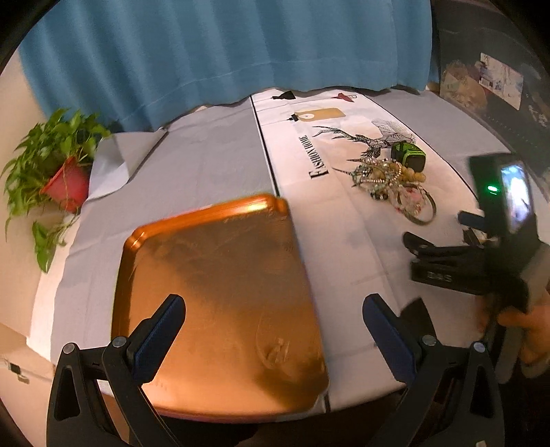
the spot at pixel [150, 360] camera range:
64mm
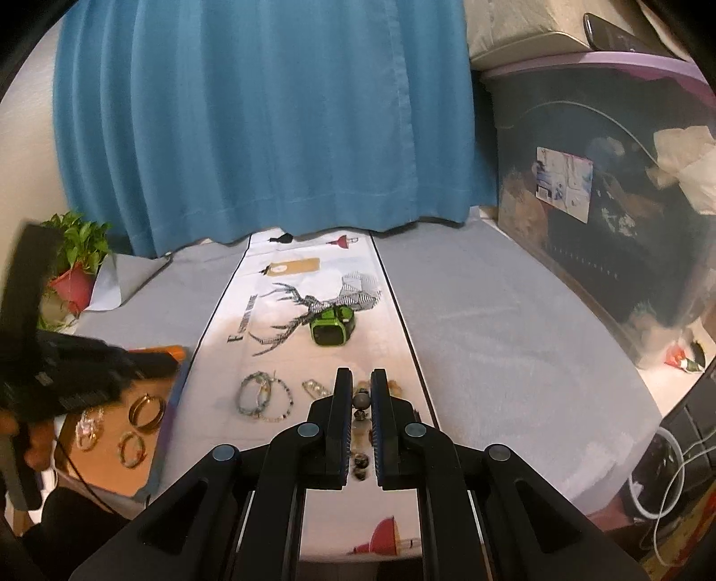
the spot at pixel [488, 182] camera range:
640mm
